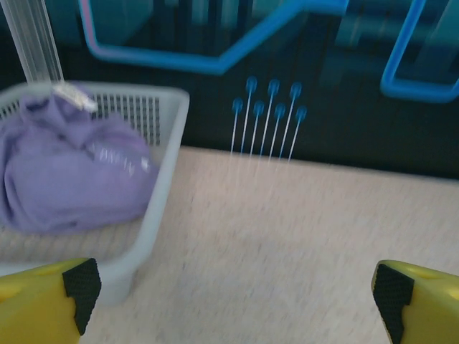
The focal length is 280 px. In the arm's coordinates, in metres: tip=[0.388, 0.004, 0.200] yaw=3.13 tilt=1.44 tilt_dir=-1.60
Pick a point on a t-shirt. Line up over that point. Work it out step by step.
T-shirt: at (68, 172)
Going straight down, the gripper lands: below the picture
Offset right in the picture ≈ -0.160 m
Offset up in the picture ≈ 0.175 m
Picture right, in the arm's axes = (cos(yaw), sin(yaw)) = (cos(3.13), sin(3.13)) = (-1.000, 0.012)
Picture up, in the arm's axes = (-sin(yaw), cos(yaw)) = (-0.012, -1.000)
Move = offset right × picture right + offset up × picture up = -0.160 × (-1.000, 0.012) + 0.175 × (-0.012, -1.000) = (0.158, -0.177) m
Goal = tip + move = (0.388, 0.004) + (0.158, -0.177) = (0.546, -0.173) m
Length of the move = √(0.158² + (-0.177)²) = 0.237 m
Lined up before moving (within 0.02 m)? 0.237 ≥ 0.02, so no
